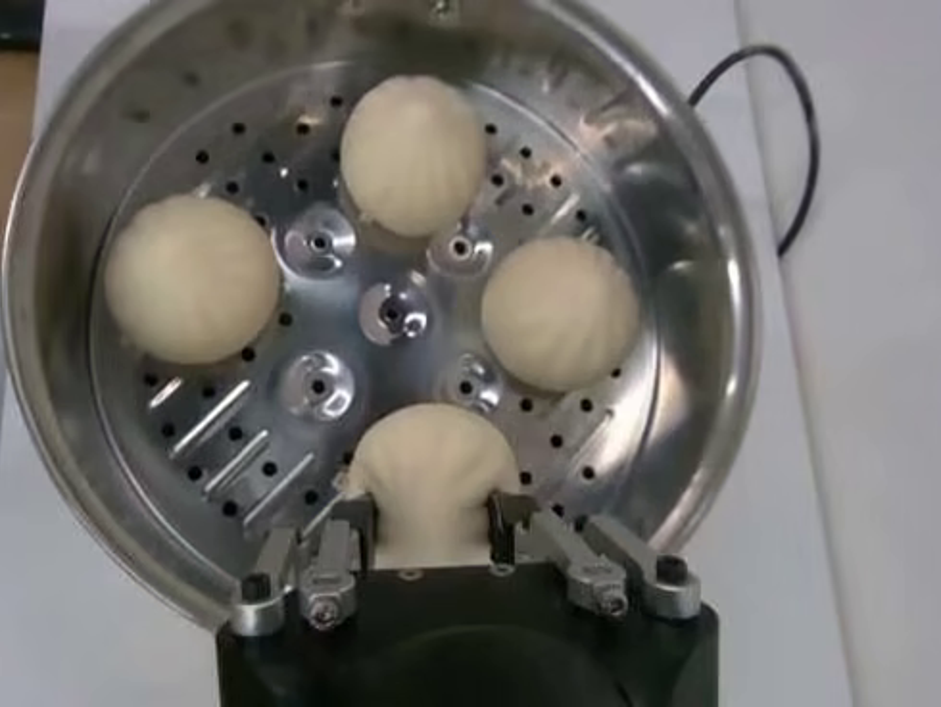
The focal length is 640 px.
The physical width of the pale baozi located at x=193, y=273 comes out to 2.9 inches.
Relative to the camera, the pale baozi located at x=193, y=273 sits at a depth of 10.3 inches.
